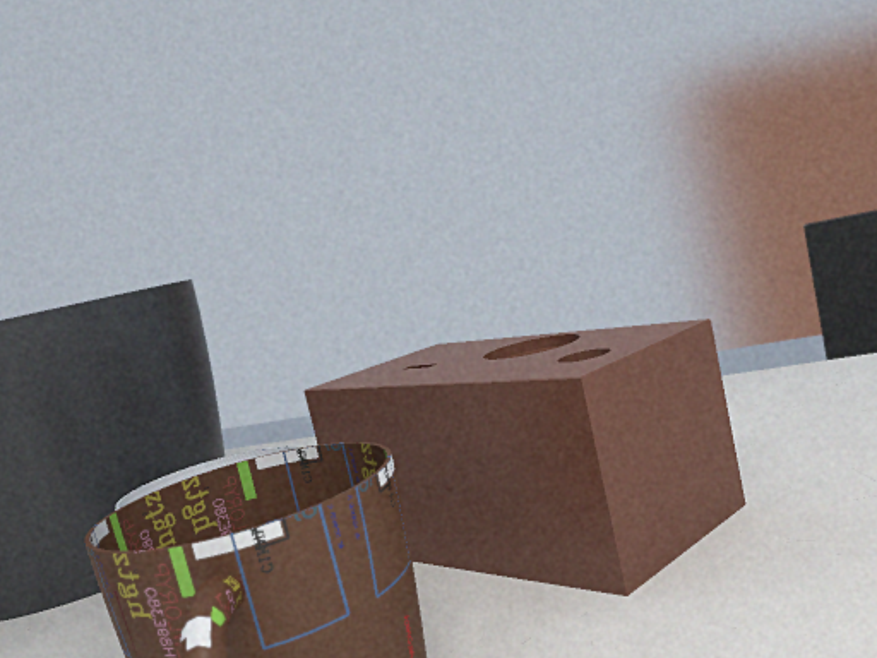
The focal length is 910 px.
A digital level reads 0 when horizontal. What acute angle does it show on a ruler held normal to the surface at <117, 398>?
4 deg
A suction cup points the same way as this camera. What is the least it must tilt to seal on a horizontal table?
84 deg
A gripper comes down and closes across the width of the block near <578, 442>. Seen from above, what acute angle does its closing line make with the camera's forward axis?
47 deg
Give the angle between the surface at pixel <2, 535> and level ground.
83 deg
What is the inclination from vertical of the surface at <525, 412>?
0 deg
